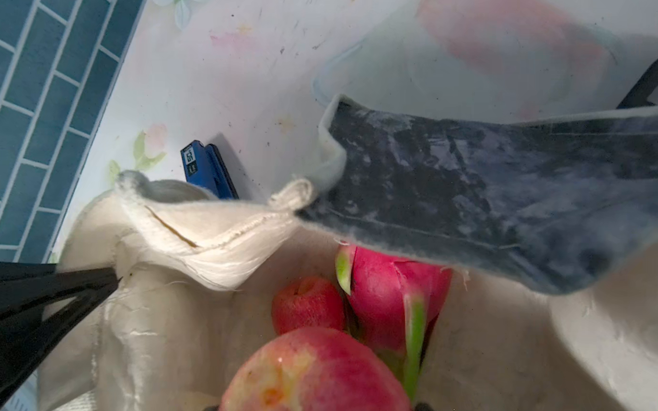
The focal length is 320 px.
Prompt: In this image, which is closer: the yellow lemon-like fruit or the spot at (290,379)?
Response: not visible

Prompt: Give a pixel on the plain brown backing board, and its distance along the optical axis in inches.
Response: plain brown backing board not found

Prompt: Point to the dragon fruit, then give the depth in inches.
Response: (386,294), 8.7 in

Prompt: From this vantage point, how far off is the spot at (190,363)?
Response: 7.7 in

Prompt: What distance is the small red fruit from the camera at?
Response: 9.5 in

